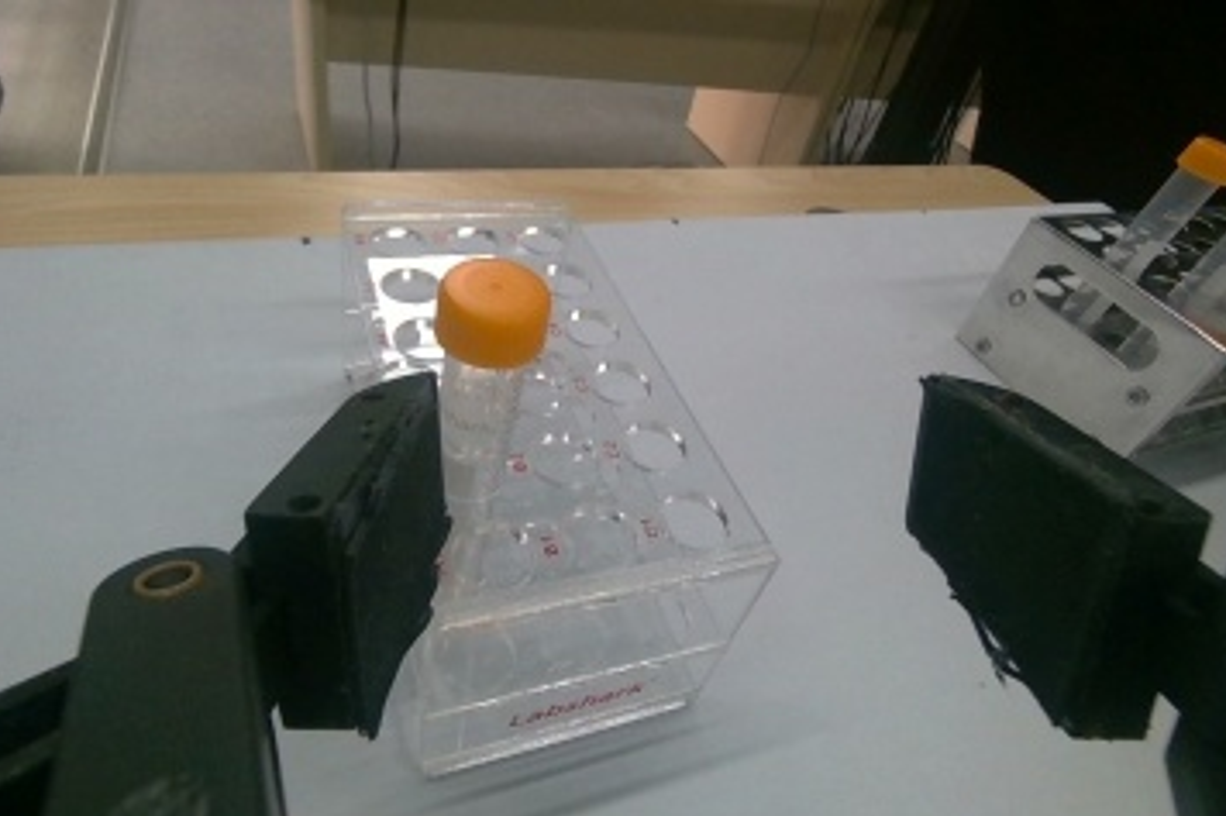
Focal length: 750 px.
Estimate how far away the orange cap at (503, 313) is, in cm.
13.6
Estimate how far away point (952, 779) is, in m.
0.215
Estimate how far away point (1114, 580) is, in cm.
7.1
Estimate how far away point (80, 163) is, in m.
1.557
